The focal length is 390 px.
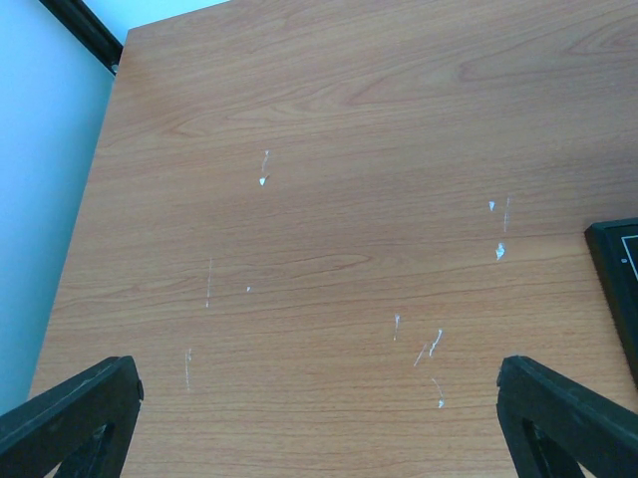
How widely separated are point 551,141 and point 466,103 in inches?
3.14

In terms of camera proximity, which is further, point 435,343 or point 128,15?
point 128,15

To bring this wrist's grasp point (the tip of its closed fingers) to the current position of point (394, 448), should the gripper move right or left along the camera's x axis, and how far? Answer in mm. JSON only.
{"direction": "right", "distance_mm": 53}

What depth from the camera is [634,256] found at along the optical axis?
0.252 m

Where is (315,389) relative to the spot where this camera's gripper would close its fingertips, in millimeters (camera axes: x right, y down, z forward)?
(-1, 77, 196)

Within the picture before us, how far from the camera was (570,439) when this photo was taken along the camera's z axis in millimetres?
68

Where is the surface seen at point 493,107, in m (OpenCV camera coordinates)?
(0.157, -0.118, 0.341)

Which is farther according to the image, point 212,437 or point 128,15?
point 128,15

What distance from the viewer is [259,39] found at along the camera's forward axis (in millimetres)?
462

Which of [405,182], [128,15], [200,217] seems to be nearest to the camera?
[405,182]

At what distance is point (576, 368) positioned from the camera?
0.252m

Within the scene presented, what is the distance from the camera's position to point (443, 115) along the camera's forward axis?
0.352m

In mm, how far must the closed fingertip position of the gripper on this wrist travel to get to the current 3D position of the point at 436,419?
205

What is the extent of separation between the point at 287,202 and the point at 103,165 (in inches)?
9.67

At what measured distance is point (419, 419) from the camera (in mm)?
265

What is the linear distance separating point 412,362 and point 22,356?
0.403 metres

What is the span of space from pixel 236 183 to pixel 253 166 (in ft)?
0.078

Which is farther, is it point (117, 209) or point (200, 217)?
point (117, 209)

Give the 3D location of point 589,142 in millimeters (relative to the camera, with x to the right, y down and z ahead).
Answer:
(218, -78, 306)

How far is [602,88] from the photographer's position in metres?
0.320

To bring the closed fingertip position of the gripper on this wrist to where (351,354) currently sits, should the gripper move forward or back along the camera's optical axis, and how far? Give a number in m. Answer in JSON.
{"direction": "forward", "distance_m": 0.199}

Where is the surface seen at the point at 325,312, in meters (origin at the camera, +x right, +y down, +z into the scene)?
(0.008, 0.057, 0.312)

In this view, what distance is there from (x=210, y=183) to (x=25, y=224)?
0.731 feet

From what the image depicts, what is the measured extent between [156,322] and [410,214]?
0.799 feet

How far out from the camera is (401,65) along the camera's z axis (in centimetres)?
38.7

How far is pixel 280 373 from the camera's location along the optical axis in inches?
11.91

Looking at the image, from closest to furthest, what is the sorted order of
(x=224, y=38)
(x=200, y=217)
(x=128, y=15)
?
(x=200, y=217) < (x=224, y=38) < (x=128, y=15)
